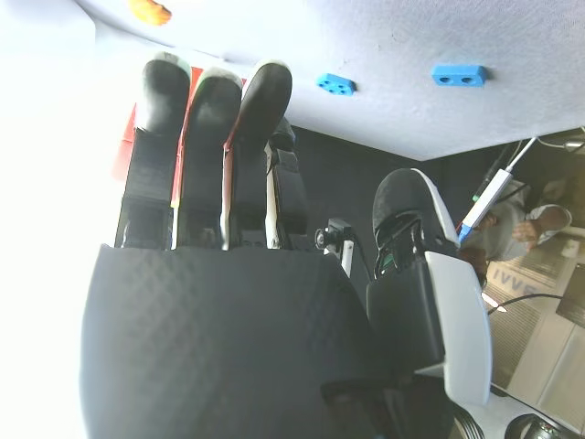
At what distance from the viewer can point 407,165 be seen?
103.1cm
